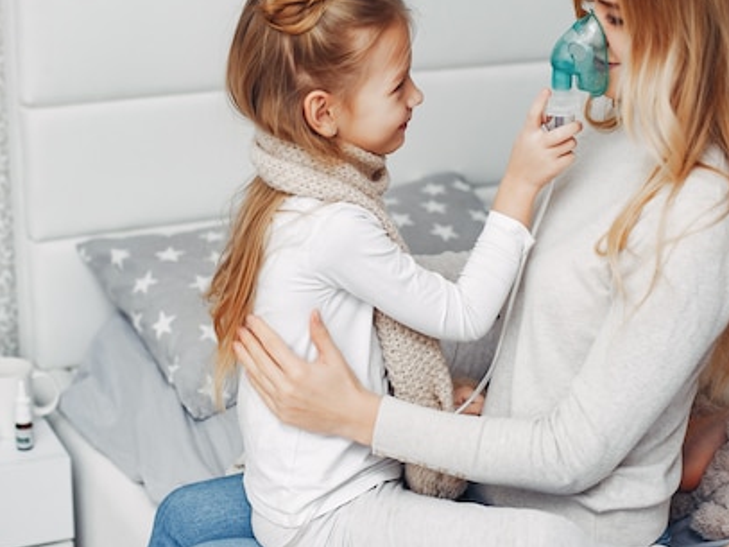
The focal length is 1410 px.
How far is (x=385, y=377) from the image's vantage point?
1.72 metres

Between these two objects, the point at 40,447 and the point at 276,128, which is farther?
the point at 40,447

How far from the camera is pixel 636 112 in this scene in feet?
5.17

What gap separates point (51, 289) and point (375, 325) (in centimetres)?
101

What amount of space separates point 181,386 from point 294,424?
0.66m

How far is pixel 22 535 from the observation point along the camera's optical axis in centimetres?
228

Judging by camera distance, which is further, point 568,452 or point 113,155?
point 113,155

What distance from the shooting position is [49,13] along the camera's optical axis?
237 cm

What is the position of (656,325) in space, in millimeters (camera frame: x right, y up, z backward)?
(311, -55, -1510)

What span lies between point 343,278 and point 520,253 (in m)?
0.21

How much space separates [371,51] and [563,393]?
0.45 m

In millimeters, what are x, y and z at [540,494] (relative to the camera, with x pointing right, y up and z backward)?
(208, -261, -1684)

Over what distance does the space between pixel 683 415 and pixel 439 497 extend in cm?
30

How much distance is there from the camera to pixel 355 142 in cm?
169

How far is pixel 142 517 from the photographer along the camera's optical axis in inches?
84.8

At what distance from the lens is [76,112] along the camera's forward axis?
8.02 ft

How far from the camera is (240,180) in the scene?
261 cm

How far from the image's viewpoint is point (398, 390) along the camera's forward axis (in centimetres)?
169

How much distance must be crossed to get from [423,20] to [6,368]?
39.2 inches

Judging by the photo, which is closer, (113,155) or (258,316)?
(258,316)

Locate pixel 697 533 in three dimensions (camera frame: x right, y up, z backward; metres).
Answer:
(0.42, -0.32, -1.78)
